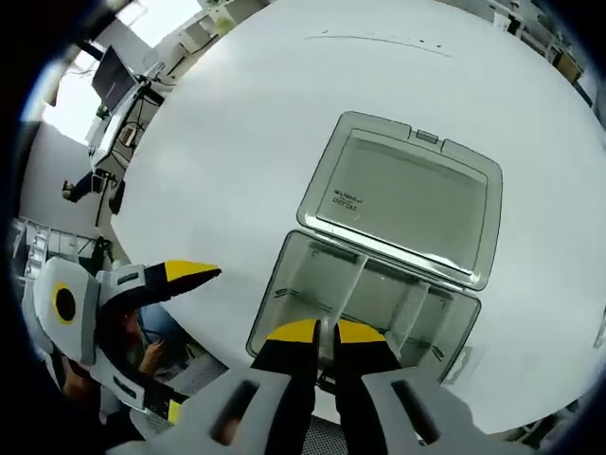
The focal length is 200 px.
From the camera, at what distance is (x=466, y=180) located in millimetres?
146

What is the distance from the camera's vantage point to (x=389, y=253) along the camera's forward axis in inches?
5.69

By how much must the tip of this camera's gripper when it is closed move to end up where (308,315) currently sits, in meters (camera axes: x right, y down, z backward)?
(-0.022, 0.026, -0.053)

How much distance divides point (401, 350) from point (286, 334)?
0.437 ft

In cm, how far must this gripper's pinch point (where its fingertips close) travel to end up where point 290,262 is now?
5.9

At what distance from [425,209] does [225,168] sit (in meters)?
0.243

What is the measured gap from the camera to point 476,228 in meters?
0.133

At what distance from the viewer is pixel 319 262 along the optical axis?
7.36 inches

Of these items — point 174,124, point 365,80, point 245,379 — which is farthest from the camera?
point 174,124

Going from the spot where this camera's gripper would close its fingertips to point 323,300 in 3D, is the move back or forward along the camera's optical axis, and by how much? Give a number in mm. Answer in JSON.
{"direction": "forward", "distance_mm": 53}

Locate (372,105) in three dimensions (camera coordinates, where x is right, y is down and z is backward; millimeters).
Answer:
(66, -154, -205)

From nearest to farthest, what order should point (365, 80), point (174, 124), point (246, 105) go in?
1. point (365, 80)
2. point (246, 105)
3. point (174, 124)

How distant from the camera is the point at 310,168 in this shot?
0.209 metres

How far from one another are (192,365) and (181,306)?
0.087m

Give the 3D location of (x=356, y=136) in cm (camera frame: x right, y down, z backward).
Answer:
(3.5, -8.7, -16.9)

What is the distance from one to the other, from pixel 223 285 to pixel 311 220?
0.458 ft

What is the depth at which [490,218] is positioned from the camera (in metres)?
0.125

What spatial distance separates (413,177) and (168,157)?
0.417 meters

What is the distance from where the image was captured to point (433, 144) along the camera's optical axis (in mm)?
147

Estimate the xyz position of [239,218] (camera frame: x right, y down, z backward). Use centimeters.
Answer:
(-9.3, -1.5, -21.9)

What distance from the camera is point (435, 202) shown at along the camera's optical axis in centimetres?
15.3

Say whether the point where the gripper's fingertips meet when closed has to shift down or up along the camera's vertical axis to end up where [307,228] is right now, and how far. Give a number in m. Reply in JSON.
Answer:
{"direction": "up", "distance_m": 0.057}

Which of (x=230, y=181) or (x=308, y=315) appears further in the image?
(x=230, y=181)

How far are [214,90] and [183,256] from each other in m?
0.340

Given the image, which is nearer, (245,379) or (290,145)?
(245,379)

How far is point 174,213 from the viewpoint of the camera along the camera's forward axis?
25.4 cm
